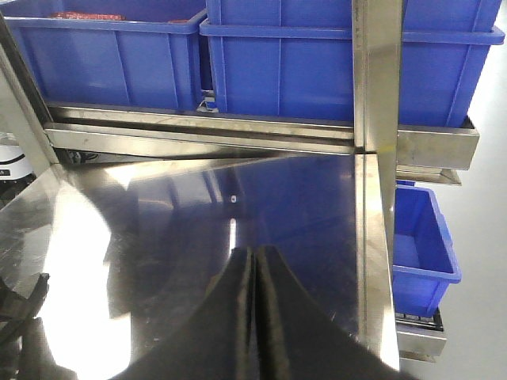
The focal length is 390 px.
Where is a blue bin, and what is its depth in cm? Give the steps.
Location: (420, 219)
Endpoints: (425, 316), (430, 189)
Size in pixels = √((430 − 425)² + (316 − 189)²) = 127 px
Real size ≈ 37.7 cm
Distance from the camera = focal length × real size / size in pixels = 390 × 37.7 / 127 = 115.8 cm
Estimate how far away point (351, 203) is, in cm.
53.8
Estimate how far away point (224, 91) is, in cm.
73.3
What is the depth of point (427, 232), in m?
1.15
